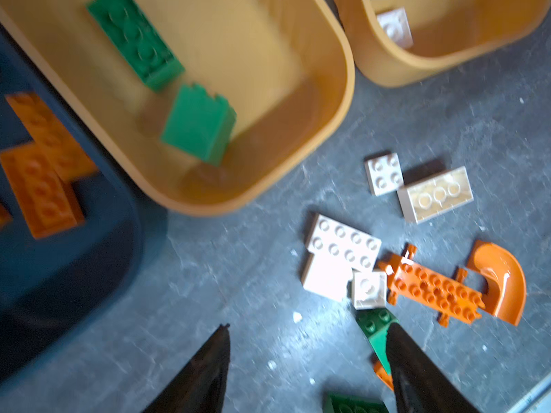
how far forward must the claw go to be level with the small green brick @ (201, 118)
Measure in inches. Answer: About 3.9 in.
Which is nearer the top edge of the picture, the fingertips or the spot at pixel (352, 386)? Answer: The fingertips.
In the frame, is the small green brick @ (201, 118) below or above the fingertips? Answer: Above.
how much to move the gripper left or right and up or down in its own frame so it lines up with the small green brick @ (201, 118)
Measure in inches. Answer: Left 2.8 in / up 2.6 in.
